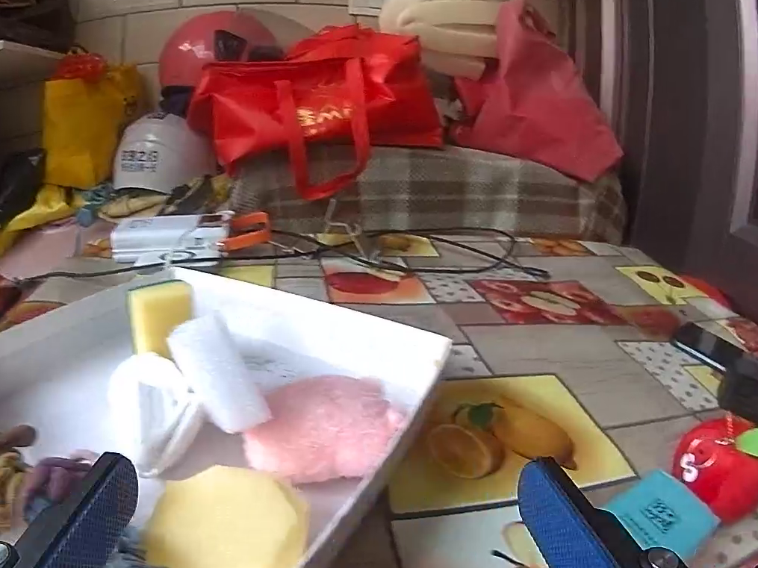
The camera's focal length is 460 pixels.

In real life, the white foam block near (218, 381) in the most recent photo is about 5 cm long.
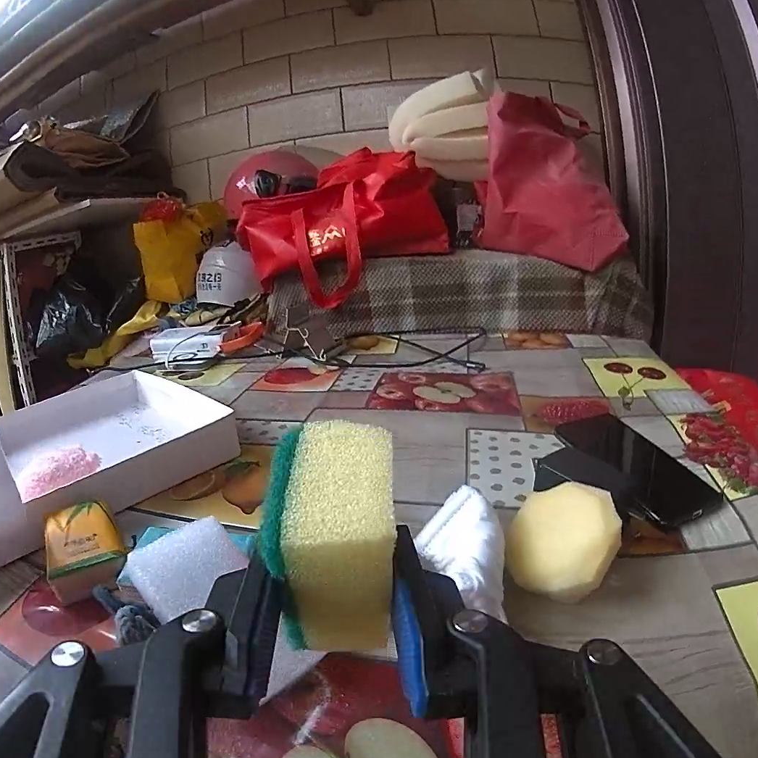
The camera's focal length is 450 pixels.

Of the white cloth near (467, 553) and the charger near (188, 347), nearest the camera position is the white cloth.
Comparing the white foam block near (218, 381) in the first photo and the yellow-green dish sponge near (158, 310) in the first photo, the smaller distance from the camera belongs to the white foam block.
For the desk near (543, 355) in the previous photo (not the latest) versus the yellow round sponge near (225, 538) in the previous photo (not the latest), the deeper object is the desk.
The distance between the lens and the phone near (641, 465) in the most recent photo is 29 cm.
